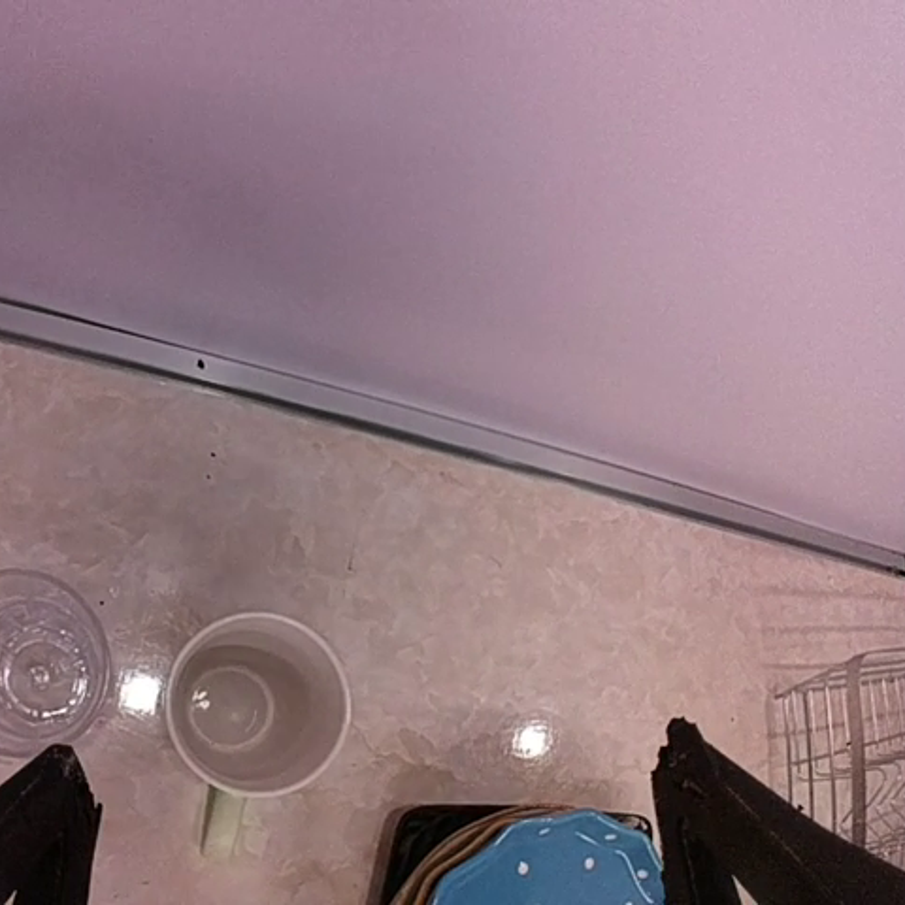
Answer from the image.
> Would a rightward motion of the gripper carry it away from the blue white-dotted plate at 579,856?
No.
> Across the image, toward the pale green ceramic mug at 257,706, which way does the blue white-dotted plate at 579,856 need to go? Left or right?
left
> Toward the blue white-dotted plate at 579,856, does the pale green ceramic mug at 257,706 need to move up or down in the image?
down
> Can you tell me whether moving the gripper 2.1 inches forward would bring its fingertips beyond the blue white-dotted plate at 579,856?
No.
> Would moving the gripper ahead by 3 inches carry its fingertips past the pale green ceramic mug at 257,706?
No.
